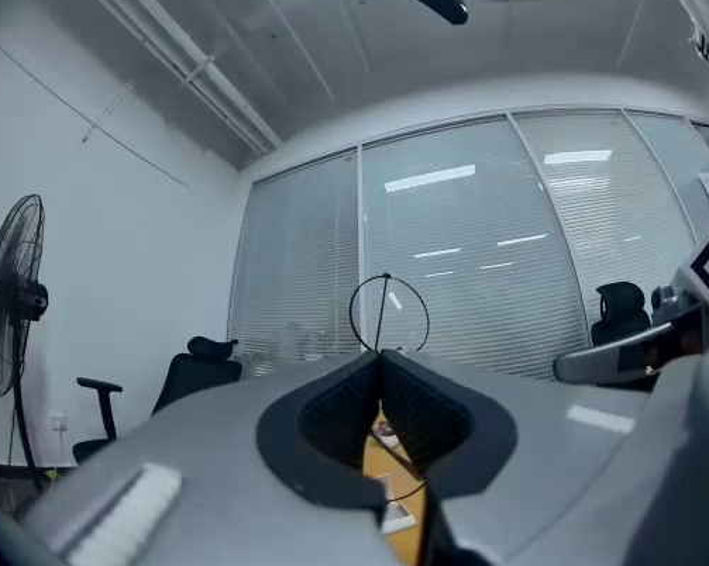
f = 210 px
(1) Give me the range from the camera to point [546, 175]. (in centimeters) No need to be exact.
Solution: Depth: 83 cm.
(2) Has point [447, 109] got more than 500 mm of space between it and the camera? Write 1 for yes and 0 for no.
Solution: 1
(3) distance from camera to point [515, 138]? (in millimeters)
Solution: It's 928 mm away.
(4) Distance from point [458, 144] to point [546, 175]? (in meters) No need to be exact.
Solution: Estimated: 0.58 m.
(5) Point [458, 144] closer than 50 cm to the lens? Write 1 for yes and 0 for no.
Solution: 0
